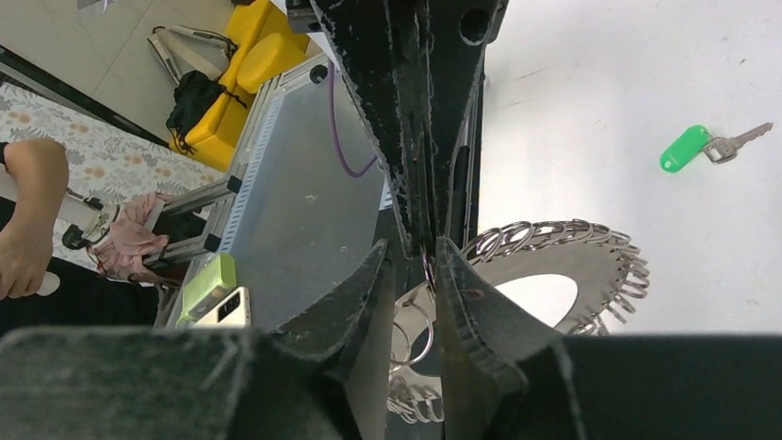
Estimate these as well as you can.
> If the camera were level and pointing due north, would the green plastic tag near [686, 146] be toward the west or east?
East.
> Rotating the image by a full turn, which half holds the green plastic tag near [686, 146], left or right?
Right.
